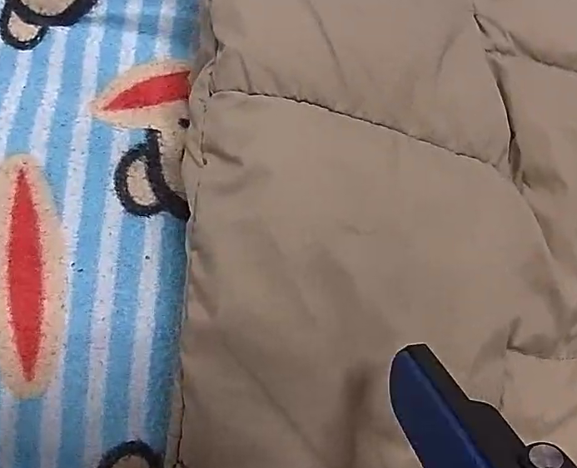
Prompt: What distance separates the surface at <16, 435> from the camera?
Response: The camera is 14 cm from the surface at <16, 435>.

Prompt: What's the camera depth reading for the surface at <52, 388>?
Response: 15 cm from the camera.

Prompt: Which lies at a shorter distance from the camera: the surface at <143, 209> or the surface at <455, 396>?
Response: the surface at <455, 396>

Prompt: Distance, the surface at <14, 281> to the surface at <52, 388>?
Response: Around 4 cm, point to point.

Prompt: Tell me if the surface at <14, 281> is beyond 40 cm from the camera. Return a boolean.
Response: false

